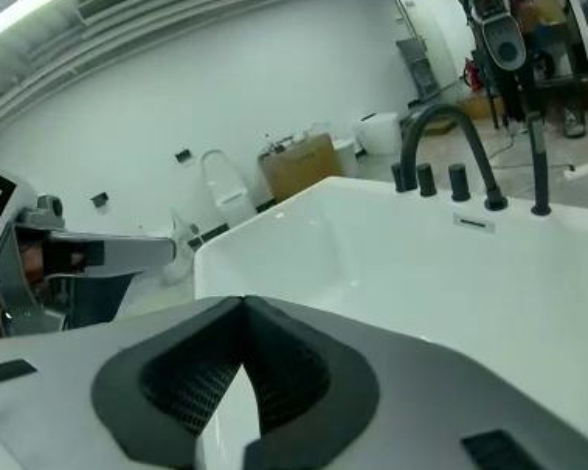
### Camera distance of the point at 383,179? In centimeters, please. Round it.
257 cm

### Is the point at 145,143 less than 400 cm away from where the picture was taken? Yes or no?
yes

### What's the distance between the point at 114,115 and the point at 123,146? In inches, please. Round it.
16 in

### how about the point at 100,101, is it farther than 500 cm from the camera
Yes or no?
no

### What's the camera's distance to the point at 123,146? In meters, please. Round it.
2.18 m

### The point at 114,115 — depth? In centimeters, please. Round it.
202 cm

